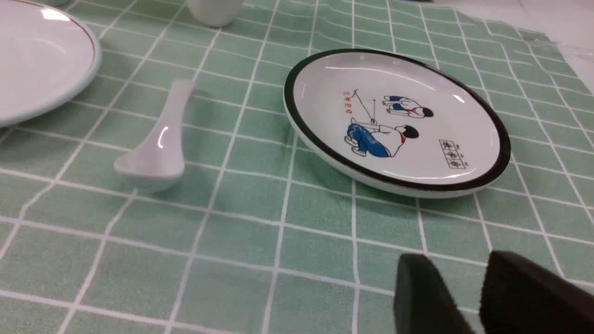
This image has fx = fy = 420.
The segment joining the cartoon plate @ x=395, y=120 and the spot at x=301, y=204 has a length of 5.5 in.
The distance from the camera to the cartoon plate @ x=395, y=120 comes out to 14.9 in.
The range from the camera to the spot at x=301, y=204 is 11.5 in.
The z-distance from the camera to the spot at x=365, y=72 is 16.6 in.
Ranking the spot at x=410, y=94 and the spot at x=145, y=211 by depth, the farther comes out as the spot at x=410, y=94.
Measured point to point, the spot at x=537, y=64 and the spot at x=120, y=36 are 19.3 in apart.
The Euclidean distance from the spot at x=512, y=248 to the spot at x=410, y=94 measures 7.0 in.
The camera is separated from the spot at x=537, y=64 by 21.2 in.
